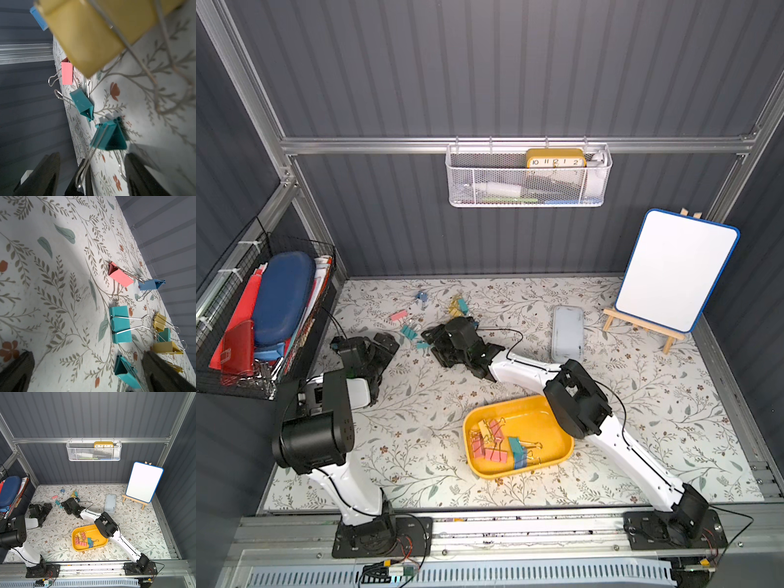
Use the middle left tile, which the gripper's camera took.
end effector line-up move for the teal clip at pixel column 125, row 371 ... Right 0.055 metres; down 0.080 metres.
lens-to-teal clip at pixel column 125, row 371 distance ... 0.164 metres.
